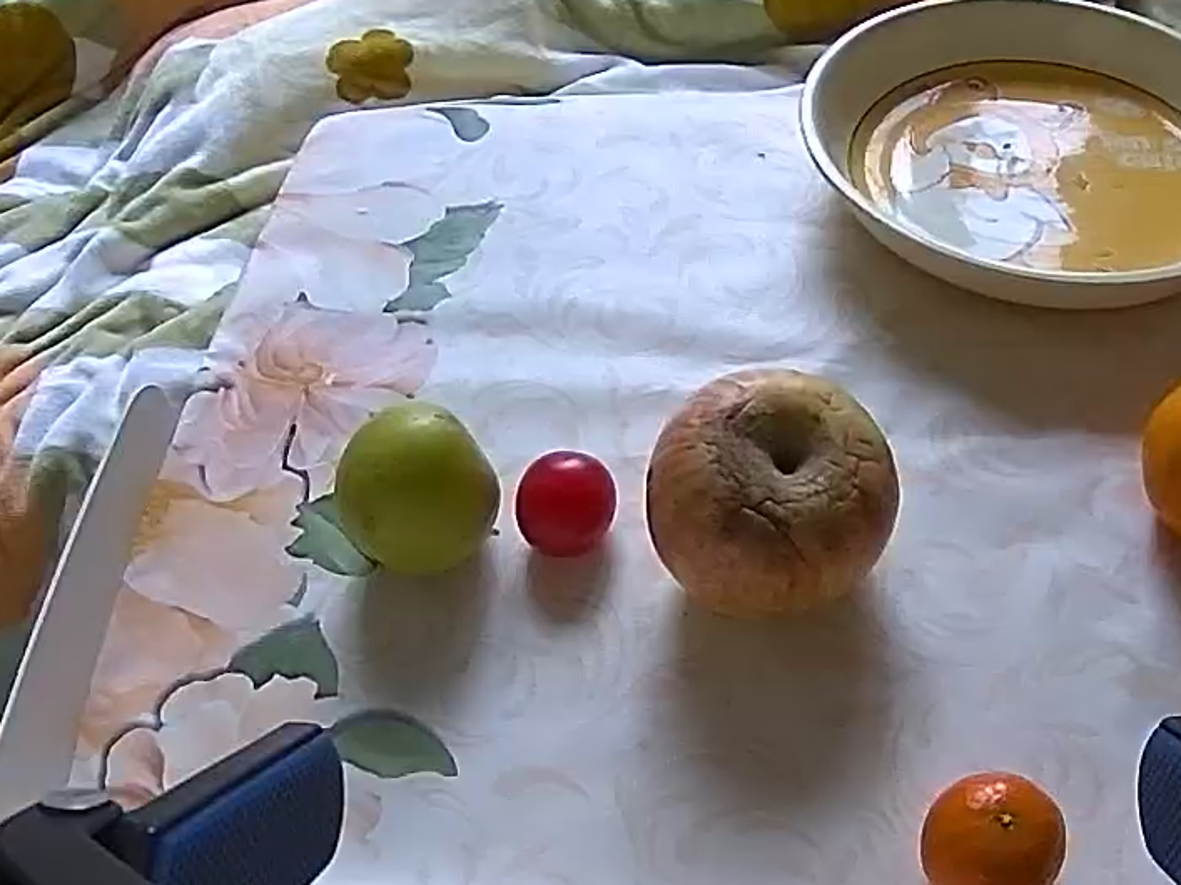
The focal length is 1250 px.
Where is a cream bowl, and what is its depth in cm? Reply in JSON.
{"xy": [882, 55], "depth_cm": 51.3}
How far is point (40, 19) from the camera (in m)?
0.89
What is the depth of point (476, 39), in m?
0.86
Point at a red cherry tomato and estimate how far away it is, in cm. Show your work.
Pixel: (567, 500)
Edge pixels: (565, 451), (565, 555)
Size in the image = 555 − 451 = 104 px
Physical size ≈ 3.1 cm
Depth = focal length × physical size / size in the image = 1250 × 3.1 / 104 = 37.3 cm
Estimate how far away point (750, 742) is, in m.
0.34
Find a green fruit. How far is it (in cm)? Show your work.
Pixel: (418, 485)
Edge pixels: (357, 431), (475, 549)
Size in the image = √((475 − 357)² + (549 − 431)²) = 167 px
Physical size ≈ 4.9 cm
Depth = focal length × physical size / size in the image = 1250 × 4.9 / 167 = 36.7 cm
